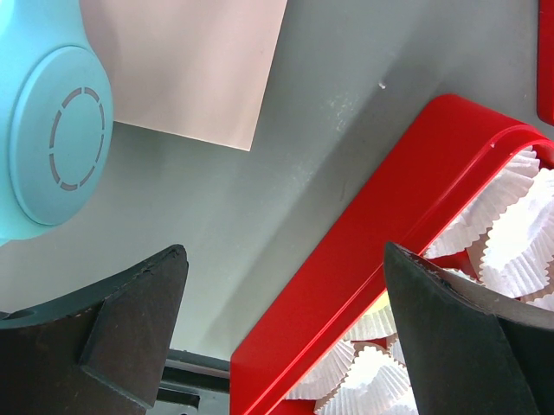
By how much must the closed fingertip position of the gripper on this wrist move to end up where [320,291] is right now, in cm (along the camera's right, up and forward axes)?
(2.1, -2.8, 4.2)

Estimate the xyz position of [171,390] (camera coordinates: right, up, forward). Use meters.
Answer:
(-0.091, -0.152, 0.278)

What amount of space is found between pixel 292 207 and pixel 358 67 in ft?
0.275

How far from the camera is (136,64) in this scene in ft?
0.456

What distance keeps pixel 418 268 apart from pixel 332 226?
100 mm

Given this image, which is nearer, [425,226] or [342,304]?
[425,226]

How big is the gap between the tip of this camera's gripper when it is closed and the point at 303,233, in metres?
0.063

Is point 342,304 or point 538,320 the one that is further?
point 342,304

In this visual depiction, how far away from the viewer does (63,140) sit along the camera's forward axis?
99 mm

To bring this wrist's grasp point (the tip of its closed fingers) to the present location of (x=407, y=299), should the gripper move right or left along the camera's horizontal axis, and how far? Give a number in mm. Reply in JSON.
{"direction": "right", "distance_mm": 43}

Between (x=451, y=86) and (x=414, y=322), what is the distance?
0.415 feet

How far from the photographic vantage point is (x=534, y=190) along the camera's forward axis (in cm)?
20.6

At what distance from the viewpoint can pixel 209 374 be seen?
0.933 feet

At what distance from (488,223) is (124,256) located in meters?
0.214

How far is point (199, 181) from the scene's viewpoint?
186mm

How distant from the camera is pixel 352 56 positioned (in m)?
0.162

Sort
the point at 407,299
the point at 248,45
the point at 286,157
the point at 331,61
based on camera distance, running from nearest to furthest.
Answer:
the point at 407,299
the point at 248,45
the point at 331,61
the point at 286,157

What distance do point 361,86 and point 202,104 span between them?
3.11 inches

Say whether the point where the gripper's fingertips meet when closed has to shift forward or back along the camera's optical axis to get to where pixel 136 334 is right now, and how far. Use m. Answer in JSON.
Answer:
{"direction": "back", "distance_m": 0.050}

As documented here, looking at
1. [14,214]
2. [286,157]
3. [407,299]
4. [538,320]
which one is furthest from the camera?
[286,157]

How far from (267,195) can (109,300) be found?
11.9 cm

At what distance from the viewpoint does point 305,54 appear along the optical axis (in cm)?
15.9

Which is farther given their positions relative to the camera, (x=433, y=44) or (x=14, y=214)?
(x=433, y=44)

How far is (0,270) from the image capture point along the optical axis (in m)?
0.201

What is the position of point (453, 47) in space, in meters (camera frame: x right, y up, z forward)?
(0.084, 0.079, 0.164)

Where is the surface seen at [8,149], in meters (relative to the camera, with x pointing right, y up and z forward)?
(-0.066, 0.014, 0.081)

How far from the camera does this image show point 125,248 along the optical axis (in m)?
0.203
